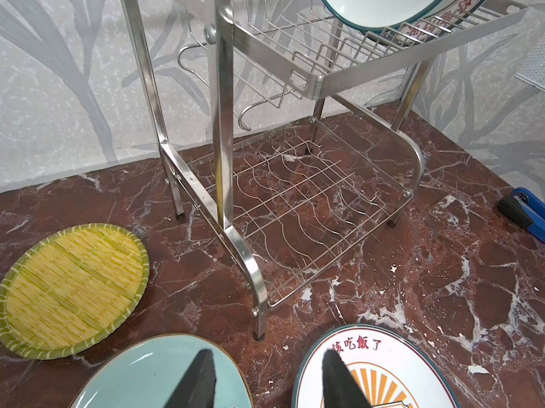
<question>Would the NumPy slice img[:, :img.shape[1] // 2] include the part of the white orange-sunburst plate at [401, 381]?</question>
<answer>no</answer>
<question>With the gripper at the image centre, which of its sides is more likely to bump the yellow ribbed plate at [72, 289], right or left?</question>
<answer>left</answer>
